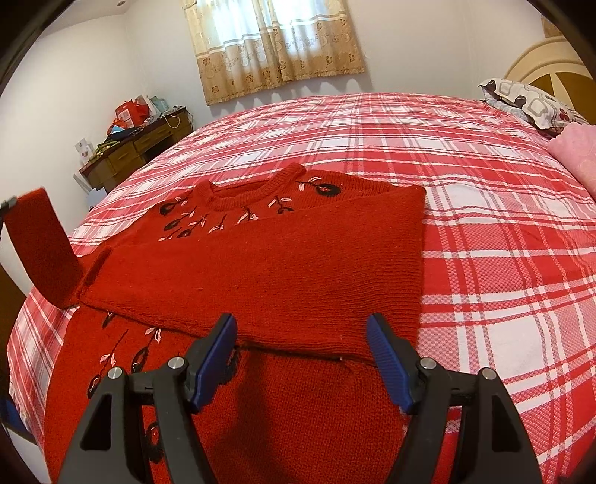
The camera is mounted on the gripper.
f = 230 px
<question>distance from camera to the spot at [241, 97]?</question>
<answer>177.5 cm</answer>
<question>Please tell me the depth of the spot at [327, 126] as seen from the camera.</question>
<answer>44.9 cm</answer>
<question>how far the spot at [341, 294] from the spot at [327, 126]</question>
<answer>44.7 cm</answer>
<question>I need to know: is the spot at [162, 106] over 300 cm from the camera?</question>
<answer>nope</answer>
